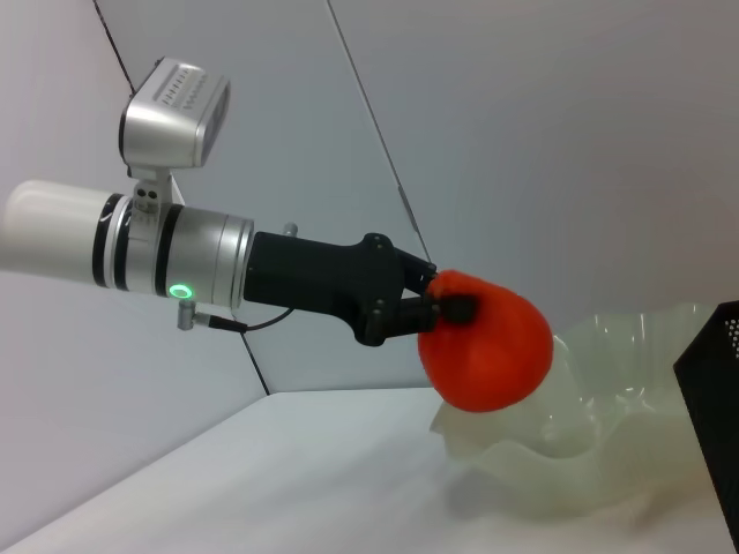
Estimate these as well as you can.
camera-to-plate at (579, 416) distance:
52.8 centimeters
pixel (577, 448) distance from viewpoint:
49.4 centimeters
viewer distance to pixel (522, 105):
55.8 centimeters
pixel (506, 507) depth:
45.1 centimeters
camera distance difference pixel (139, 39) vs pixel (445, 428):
41.9 centimeters
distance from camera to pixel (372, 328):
41.5 centimeters
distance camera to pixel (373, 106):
66.4 centimeters
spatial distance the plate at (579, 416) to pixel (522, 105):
24.6 centimeters
